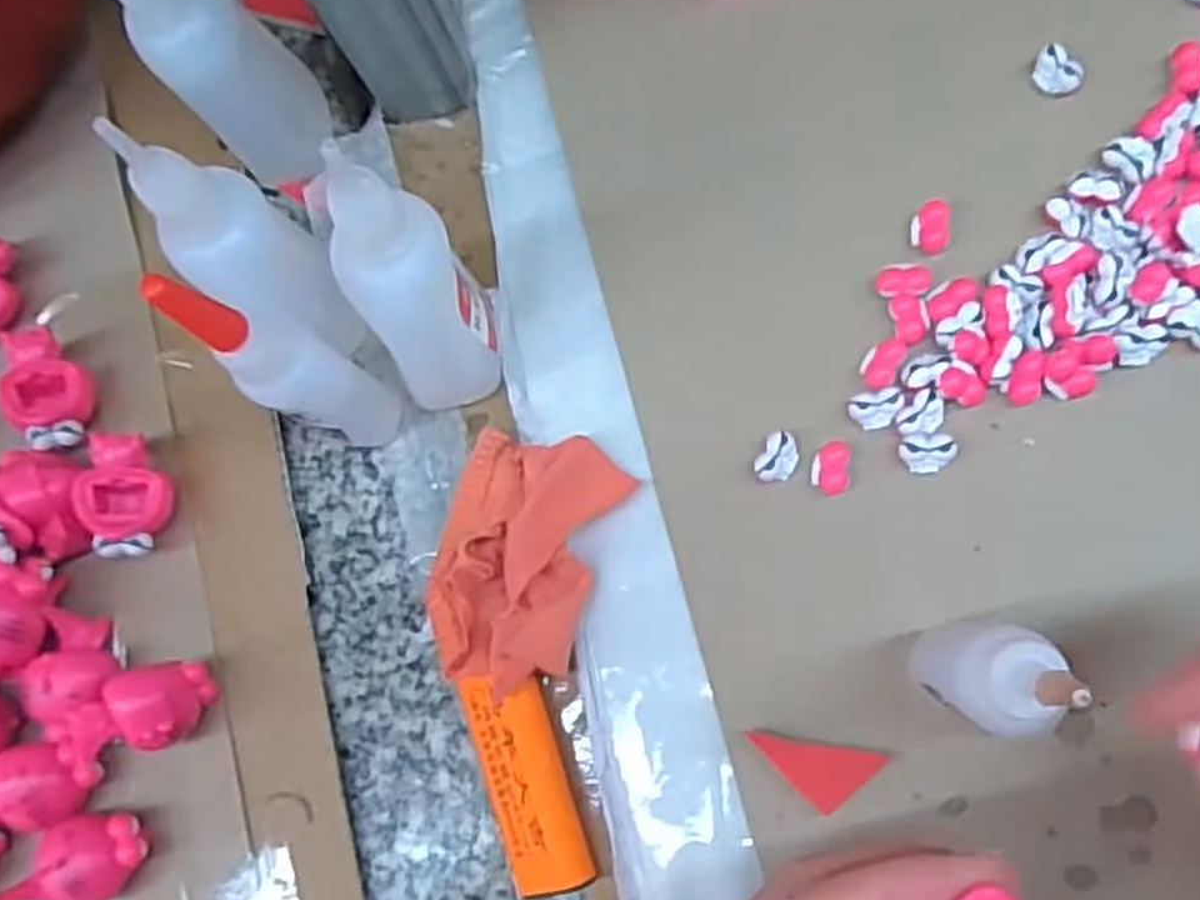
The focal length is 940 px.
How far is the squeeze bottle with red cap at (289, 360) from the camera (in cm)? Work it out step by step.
Opposite edges: (140, 291), (404, 422)
Physical span ~ 7.7 cm
Span in the image = sqrt((404 - 140)**2 + (422 - 291)**2) = 295 px
Distance = focal length * physical span / span in the image = 940 * 7.7 / 295 = 24.5 cm
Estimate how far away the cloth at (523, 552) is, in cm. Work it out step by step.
Opposite edges: (585, 437), (491, 688)
Physical span ~ 7.5 cm
Span in the image = sqrt((585 - 491)**2 + (688 - 437)**2) = 268 px
Distance = focal length * physical span / span in the image = 940 * 7.5 / 268 = 26.3 cm
